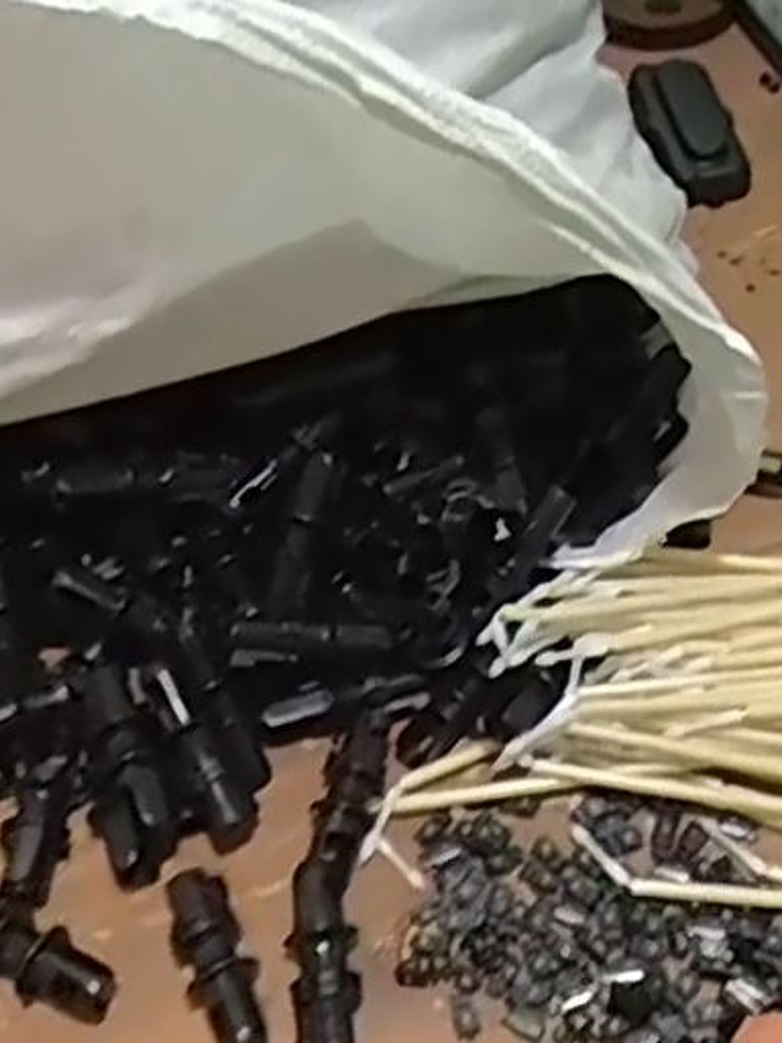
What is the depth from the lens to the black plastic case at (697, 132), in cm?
71.2
